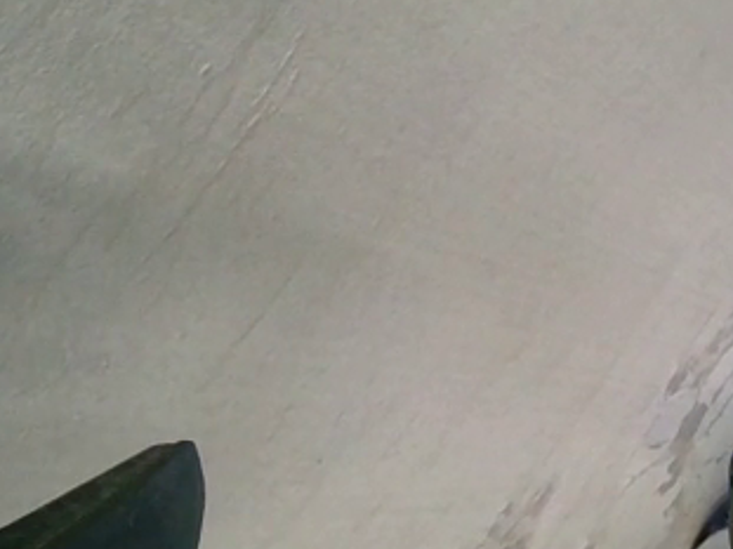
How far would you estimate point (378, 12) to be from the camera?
199 mm

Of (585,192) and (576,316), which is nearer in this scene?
(585,192)

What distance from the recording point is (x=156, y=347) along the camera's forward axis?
0.644ft

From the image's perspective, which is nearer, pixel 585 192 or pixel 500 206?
pixel 500 206

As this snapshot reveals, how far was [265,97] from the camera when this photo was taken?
18.8 cm

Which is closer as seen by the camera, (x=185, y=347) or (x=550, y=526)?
(x=185, y=347)

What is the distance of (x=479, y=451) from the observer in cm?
30.5

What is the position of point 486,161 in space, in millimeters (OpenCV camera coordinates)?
(29, -27, 244)

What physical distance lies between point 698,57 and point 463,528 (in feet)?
0.534

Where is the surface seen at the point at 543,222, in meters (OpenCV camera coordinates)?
(0.049, -0.014, 0.274)

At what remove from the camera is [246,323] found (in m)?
0.210

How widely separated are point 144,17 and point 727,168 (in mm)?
244

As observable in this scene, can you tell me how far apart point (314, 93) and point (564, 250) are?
0.384ft

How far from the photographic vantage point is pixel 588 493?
1.260ft

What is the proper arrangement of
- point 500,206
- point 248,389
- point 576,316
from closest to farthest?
1. point 248,389
2. point 500,206
3. point 576,316

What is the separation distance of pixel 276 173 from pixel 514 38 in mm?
69

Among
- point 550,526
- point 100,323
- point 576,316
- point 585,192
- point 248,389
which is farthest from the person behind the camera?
point 550,526

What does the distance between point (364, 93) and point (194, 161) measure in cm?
4.0

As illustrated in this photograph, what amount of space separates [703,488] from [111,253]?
39.3 centimetres

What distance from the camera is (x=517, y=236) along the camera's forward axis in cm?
26.8

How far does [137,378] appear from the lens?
7.73 inches

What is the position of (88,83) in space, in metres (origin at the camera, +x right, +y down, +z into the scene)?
(-0.042, -0.029, 0.163)

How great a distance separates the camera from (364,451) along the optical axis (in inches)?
10.24
